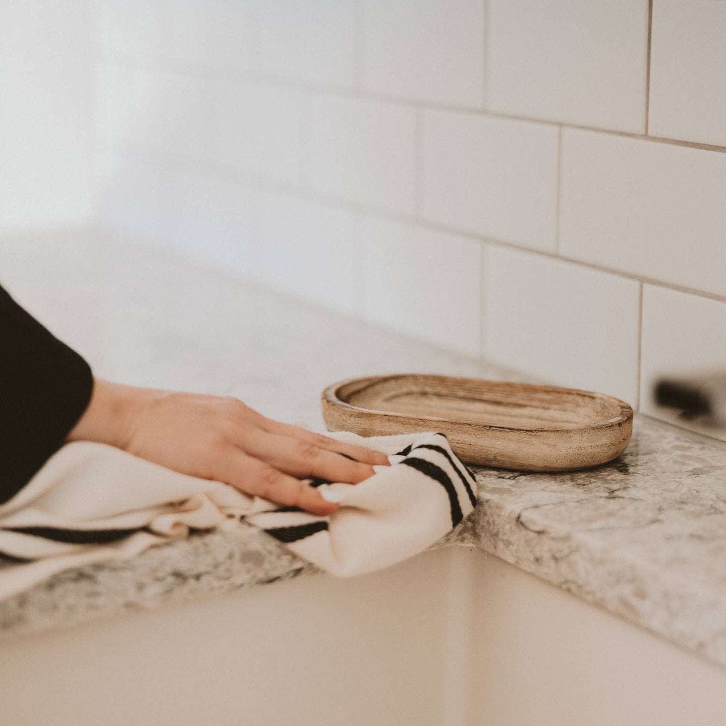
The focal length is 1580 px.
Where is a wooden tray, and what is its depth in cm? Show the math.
Position in the image: (486, 419)
Edge pixels: (322, 398), (629, 437)
Span in pixels = sqrt((629 - 322)^2 + (437 - 398)^2) = 309 px
Real span ≈ 18.0 cm
Distance = focal length * real span / span in pixels = 1580 * 18.0 / 309 = 92.0 cm
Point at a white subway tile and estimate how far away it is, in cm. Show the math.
Position in the image: (561, 322)
Edge pixels: (484, 276), (636, 366)
Span in pixels = sqrt((636 - 484)^2 + (366 - 276)^2) = 177 px
Real span ≈ 11.4 cm
Distance = focal length * real span / span in pixels = 1580 * 11.4 / 177 = 101.8 cm
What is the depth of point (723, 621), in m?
0.731
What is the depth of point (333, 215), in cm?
123.9
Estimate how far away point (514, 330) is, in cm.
106.4
